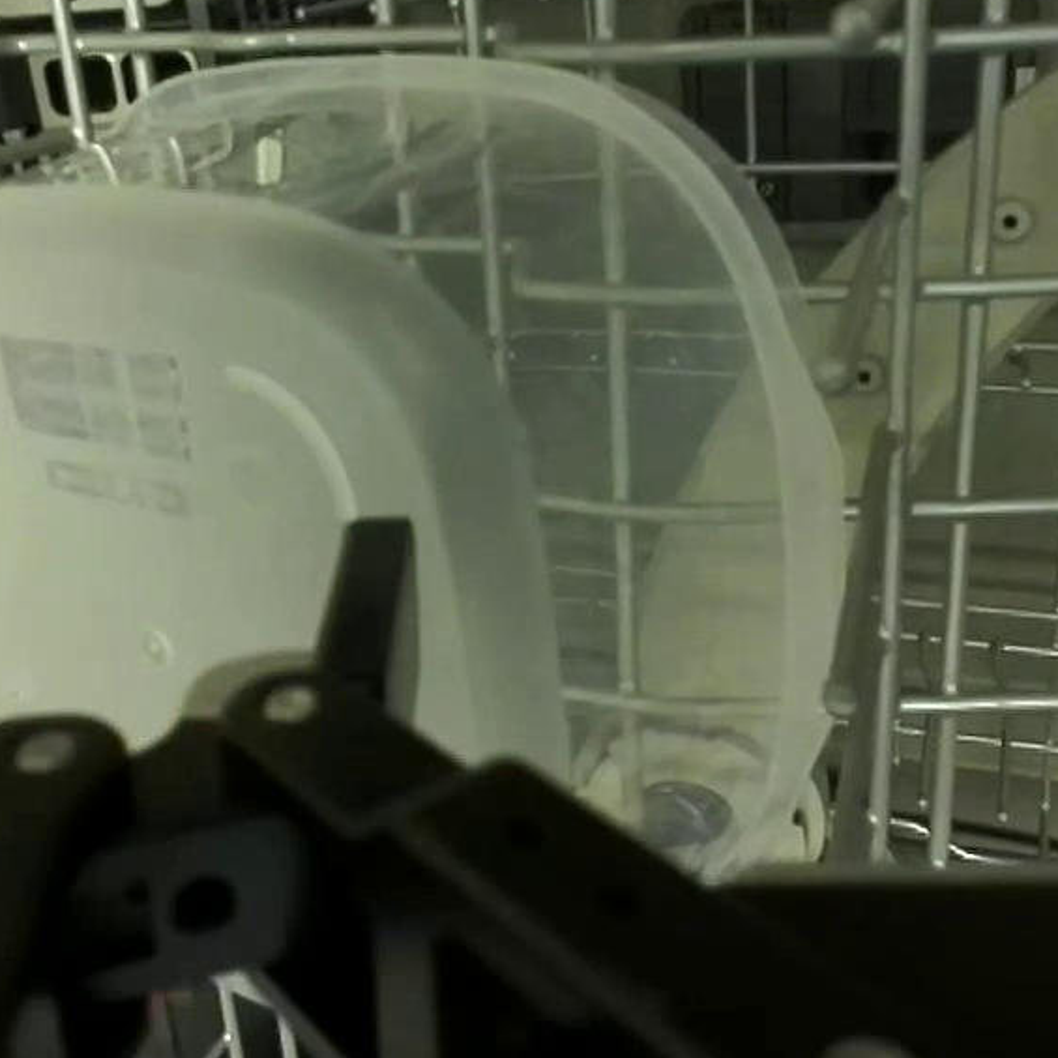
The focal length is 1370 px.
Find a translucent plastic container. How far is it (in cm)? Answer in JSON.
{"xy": [446, 152], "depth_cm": 22.5}
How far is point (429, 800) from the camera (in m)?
0.10
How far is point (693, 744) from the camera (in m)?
0.24
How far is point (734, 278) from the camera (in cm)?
21.5
